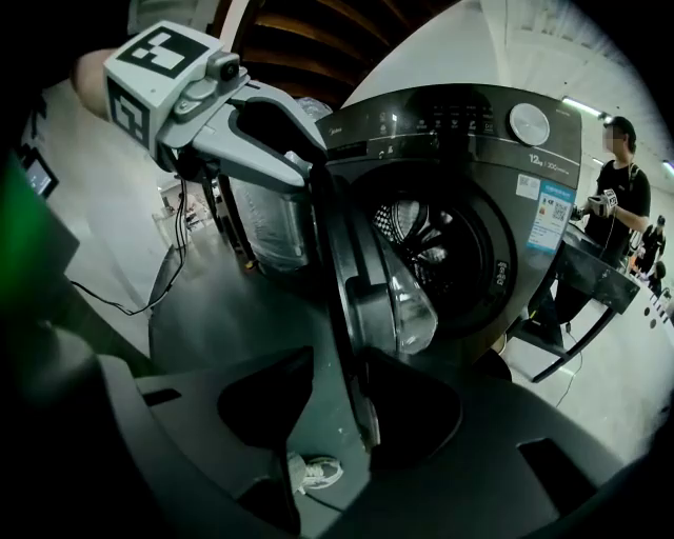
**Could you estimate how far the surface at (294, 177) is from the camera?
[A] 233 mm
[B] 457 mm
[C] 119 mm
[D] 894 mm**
C

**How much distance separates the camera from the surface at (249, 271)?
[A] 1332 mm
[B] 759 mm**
A

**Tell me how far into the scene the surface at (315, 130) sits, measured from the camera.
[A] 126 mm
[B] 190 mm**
A

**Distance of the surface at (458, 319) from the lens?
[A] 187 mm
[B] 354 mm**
B

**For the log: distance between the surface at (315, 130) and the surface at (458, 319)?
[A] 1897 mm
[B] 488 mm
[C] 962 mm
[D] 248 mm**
B

